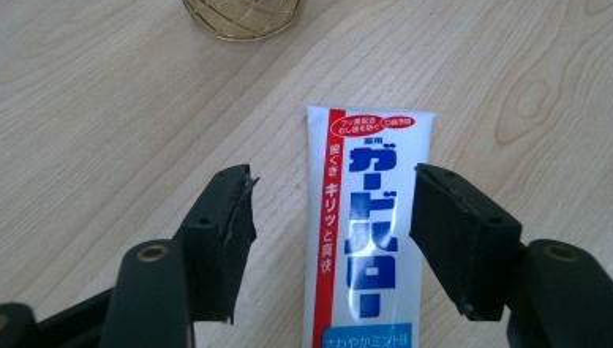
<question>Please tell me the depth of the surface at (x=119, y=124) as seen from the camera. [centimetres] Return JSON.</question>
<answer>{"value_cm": 17.7}</answer>
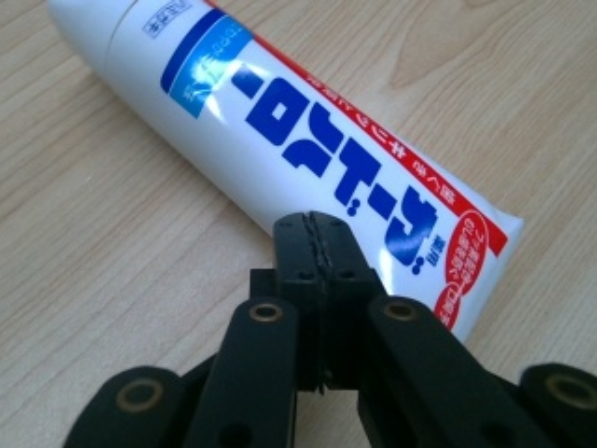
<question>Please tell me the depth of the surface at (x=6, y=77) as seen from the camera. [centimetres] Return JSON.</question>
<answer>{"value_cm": 13.6}</answer>
